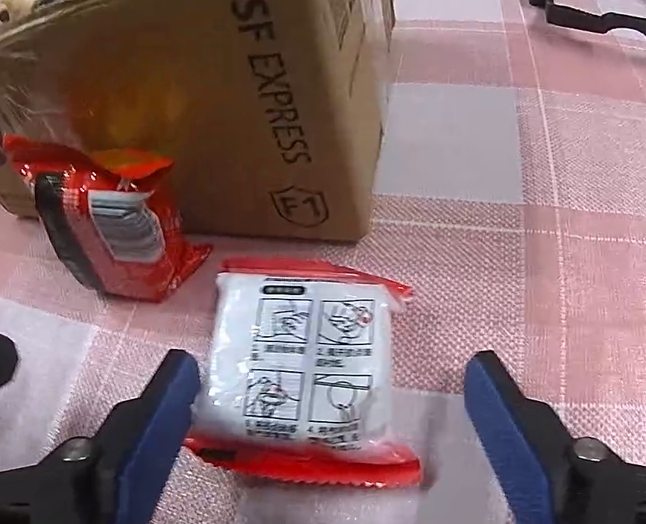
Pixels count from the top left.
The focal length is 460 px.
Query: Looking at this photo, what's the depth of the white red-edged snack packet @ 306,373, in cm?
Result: 11.9 cm
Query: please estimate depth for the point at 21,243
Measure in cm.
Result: 21.6 cm
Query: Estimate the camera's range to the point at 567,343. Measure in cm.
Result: 13.4 cm
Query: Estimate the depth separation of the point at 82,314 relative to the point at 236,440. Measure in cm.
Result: 6.1 cm
